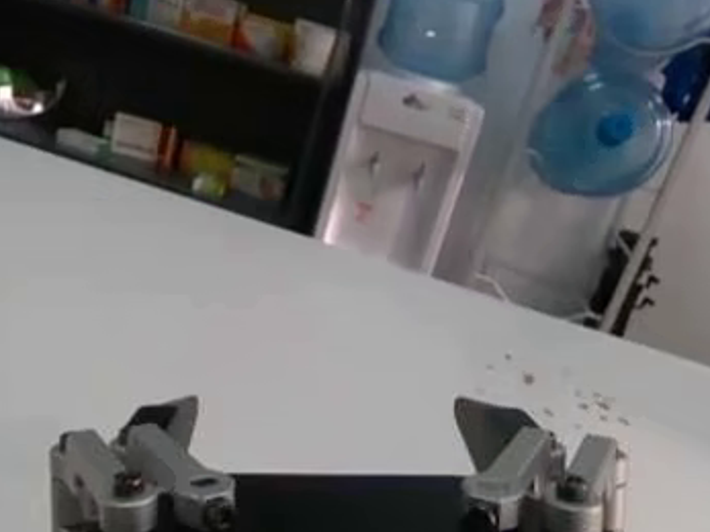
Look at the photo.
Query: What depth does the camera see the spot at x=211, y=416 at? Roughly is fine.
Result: 0.36 meters.
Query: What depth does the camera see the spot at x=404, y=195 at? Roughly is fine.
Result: 1.61 meters.
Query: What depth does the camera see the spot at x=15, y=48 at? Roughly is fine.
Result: 1.97 meters.
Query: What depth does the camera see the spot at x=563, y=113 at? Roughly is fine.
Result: 1.53 meters.
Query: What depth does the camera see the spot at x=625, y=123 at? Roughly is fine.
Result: 1.38 meters.
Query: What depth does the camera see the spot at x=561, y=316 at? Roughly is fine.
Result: 2.02 meters.
